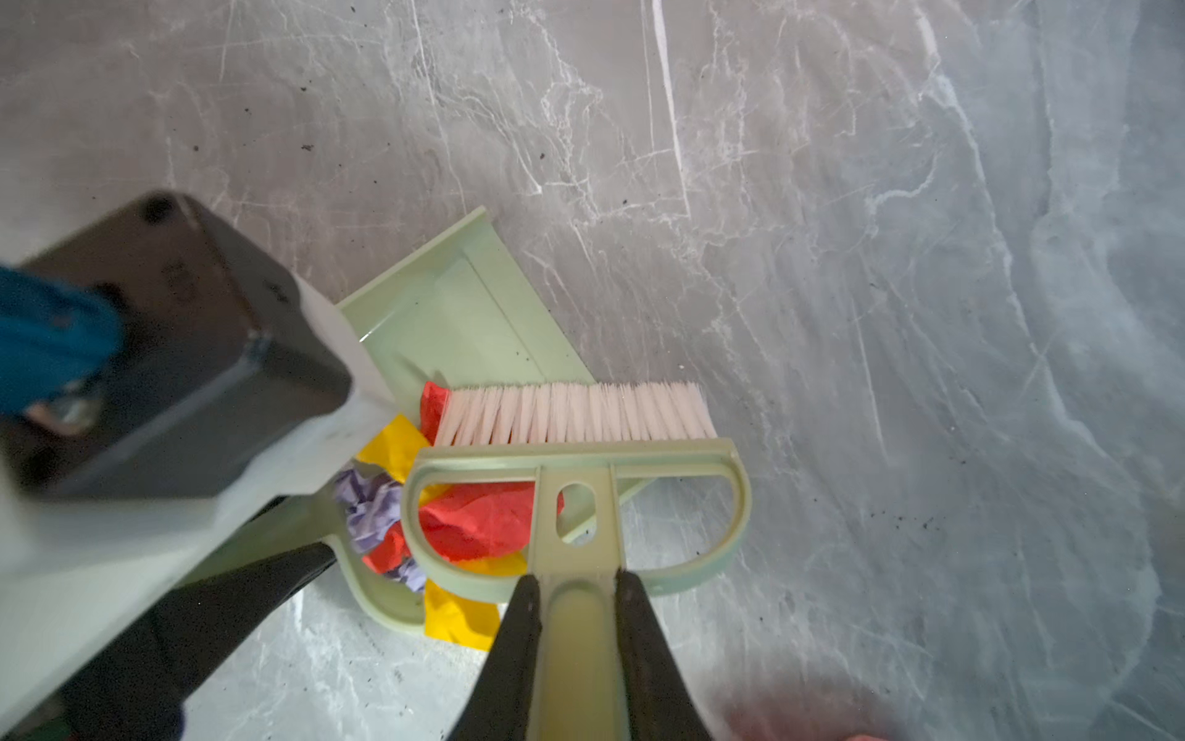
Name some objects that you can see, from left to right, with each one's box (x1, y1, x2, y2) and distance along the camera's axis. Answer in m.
- green dustpan: [185, 208, 595, 632], 0.186 m
- red crumpled paper: [364, 382, 534, 574], 0.139 m

